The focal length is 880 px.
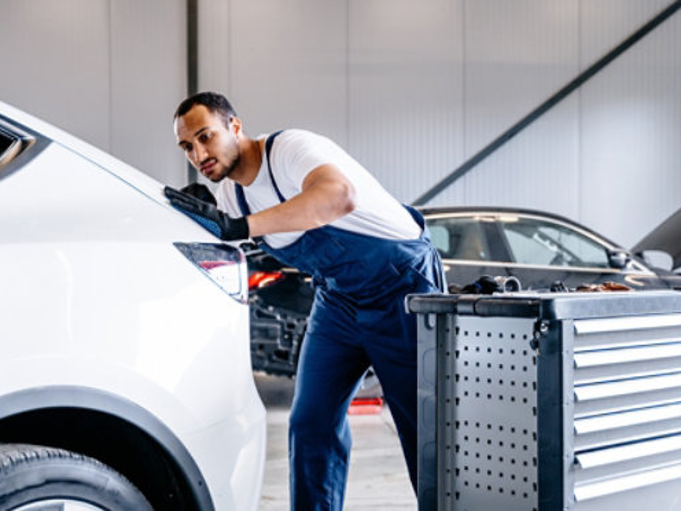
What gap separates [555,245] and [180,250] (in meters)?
4.66

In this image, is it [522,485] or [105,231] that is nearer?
[105,231]

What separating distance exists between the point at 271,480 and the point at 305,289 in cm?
163

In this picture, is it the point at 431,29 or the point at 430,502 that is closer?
the point at 430,502

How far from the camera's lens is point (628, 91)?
10.6 metres

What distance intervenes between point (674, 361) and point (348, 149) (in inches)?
308

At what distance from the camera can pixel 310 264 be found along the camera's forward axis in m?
2.52

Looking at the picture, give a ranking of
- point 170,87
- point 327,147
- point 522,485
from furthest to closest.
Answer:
point 170,87, point 327,147, point 522,485

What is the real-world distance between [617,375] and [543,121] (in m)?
8.64

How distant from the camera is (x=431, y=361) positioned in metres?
2.15

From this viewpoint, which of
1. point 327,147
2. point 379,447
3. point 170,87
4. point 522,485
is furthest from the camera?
point 170,87

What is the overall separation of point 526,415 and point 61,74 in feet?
27.6

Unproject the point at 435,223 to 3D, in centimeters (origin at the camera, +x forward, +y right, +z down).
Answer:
(580, 62, -21)

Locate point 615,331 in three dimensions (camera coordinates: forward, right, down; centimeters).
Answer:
(211, 65, 18)

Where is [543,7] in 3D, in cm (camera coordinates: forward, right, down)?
(1048, 238, -291)

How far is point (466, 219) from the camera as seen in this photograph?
5.84m

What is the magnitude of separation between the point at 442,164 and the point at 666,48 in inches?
124

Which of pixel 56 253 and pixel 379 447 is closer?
pixel 56 253

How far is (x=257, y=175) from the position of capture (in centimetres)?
247

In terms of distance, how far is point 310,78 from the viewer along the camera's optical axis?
32.5ft

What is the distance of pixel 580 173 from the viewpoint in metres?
10.5

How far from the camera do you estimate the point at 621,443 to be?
2136 millimetres

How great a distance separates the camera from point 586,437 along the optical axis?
202 cm
